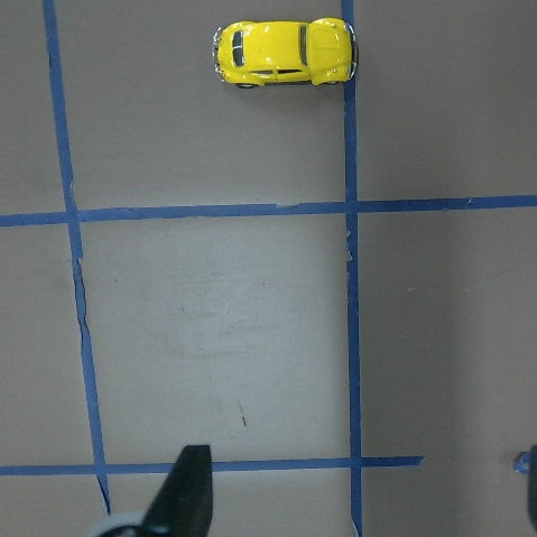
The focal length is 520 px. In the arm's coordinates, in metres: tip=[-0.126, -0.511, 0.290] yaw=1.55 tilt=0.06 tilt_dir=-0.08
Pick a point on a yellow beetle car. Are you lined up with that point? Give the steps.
Yellow beetle car: pixel (257, 55)
Where the gripper would land: (341, 281)
Offset right in the picture ~ -0.064 m
Offset up in the picture ~ 0.181 m
Picture right, in the arm's axes = (cos(yaw), sin(yaw)) = (cos(1.55), sin(1.55)) = (0.021, 1.000)
Picture up, in the arm's axes = (-sin(yaw), cos(yaw)) = (-1.000, 0.021)
Move = offset right * picture right + offset up * picture up = -0.064 * (0.021, 1.000) + 0.181 * (-1.000, 0.021) = (-0.182, -0.060) m
Goal = tip + move = (-0.126, -0.511) + (-0.182, -0.060) = (-0.308, -0.571) m
Distance to move = sqrt((-0.182)**2 + (-0.060)**2) = 0.192 m
Lined up (within 0.02 m)? 0.192 >= 0.02, so no
